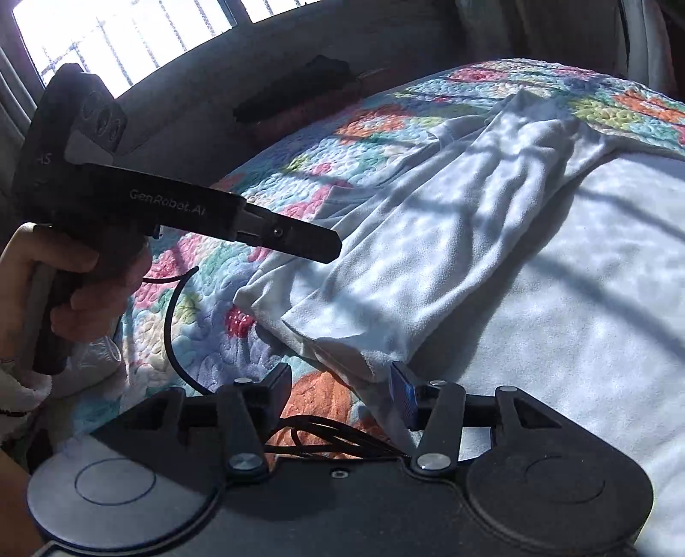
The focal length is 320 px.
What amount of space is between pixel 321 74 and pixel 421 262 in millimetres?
707

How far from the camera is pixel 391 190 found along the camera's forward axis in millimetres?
334

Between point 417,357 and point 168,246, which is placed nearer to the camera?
point 417,357

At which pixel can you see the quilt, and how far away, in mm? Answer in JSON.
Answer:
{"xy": [205, 325], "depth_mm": 344}

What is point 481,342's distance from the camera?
19.4 centimetres

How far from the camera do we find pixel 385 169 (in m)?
0.384

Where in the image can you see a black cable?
(168, 325)

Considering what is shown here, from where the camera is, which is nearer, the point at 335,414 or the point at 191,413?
the point at 191,413

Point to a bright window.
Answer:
(128, 38)

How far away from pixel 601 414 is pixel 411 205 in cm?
24.9

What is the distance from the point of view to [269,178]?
1.812ft

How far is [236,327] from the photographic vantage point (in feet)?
1.021

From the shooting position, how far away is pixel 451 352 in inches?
7.86

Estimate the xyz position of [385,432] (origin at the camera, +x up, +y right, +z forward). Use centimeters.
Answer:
(-7.6, 2.6, 16.8)

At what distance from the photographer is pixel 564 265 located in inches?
7.80

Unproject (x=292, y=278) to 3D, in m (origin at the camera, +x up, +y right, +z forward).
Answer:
(0.019, -0.046, 0.310)

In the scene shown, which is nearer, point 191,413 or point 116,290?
point 191,413

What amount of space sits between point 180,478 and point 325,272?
0.843 ft

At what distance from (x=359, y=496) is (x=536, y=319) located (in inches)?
7.41

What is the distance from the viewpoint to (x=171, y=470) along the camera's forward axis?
5.0 cm
